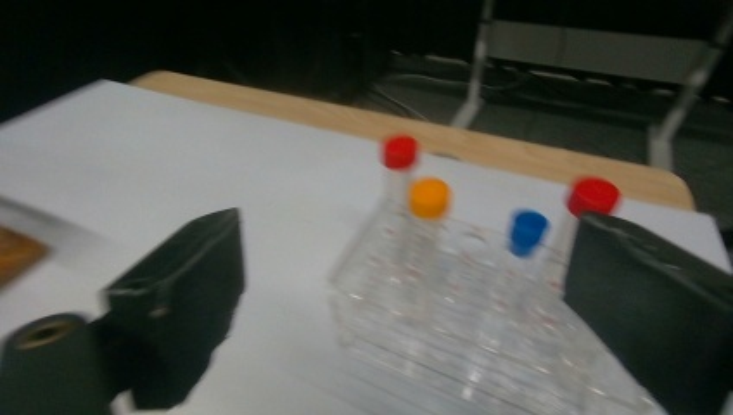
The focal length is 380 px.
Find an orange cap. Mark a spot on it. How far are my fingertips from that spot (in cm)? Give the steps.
Where the fingertips would meet: pixel (395, 235), depth ≈ 11.2 cm
Orange cap: pixel (431, 191), depth ≈ 18.1 cm
Ahead = object depth - fingertip depth = 18.1 - 11.2 = 6.9 cm
Right of the fingertips ≈ 2.3 cm
Down from the fingertips ≈ -1.7 cm
Distance = √(ahead² + right² + down²) = √(6.9² + 2.3² + (-1.7)²) = 7.5 cm
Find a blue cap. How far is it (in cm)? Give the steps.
Pixel: (529, 223)
Opposite edges: (515, 252), (535, 212)
Apparent size = √((535 - 515)² + (252 - 212)²) = 45 px
Physical size ≈ 2.1 cm
Depth = focal length × physical size / apparent size = 380 × 2.1 / 45 = 17.7 cm
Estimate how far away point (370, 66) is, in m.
1.791
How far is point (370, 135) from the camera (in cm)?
48.2
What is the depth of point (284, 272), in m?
0.301
